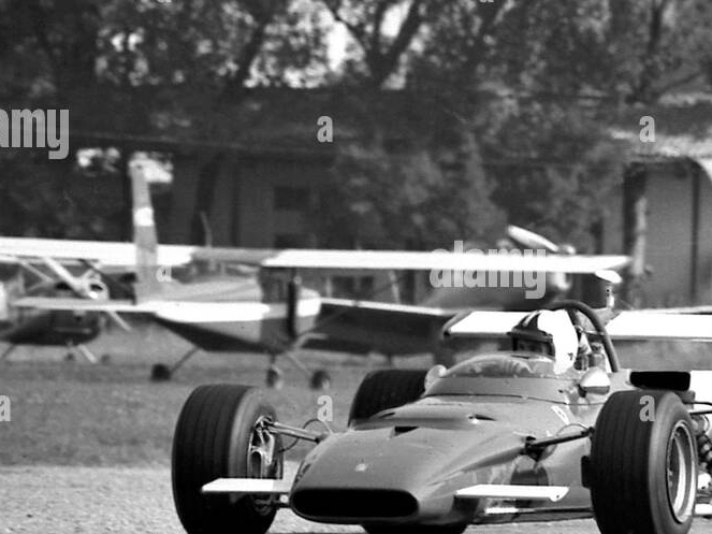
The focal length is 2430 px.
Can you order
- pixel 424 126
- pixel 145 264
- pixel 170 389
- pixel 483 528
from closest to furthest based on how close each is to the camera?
pixel 483 528
pixel 170 389
pixel 145 264
pixel 424 126

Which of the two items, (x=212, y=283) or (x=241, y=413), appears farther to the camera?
(x=212, y=283)

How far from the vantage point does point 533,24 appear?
4209 centimetres

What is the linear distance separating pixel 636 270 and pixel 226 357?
712cm

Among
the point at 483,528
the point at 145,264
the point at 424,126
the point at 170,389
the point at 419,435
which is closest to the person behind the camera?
the point at 419,435

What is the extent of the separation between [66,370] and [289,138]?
9.18 meters

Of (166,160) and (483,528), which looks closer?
(483,528)

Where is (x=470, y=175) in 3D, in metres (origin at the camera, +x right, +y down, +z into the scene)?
(1.98, -1.58, 41.87)

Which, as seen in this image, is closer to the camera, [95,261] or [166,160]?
[95,261]

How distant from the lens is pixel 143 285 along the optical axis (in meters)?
35.5

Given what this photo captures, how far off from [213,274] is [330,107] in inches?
263

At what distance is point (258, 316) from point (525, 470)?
22883 millimetres

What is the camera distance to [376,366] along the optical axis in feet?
131

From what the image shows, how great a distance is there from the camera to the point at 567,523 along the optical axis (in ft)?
51.0

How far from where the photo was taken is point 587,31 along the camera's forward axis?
42.2m

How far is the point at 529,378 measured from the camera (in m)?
13.3

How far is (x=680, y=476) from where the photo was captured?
41.3 feet

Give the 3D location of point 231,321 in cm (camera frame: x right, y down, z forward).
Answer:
(-179, 79, 3508)

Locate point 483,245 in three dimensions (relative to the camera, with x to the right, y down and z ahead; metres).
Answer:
(2.17, -0.37, 41.18)

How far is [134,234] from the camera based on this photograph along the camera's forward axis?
121 feet

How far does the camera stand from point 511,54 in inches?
1665

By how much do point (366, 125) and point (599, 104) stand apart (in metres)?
4.15

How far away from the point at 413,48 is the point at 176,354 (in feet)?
22.3
